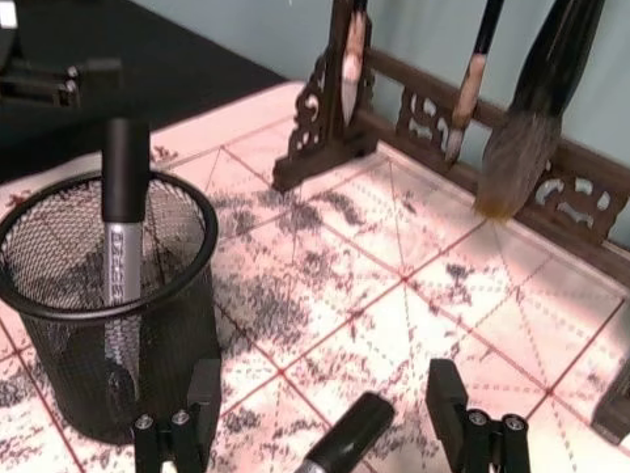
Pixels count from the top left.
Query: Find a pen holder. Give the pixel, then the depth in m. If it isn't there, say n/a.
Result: [32, 304], 0.18 metres
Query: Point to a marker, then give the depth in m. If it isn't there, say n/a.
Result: [342, 438], 0.23 metres
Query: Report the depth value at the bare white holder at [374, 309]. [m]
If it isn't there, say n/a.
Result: n/a
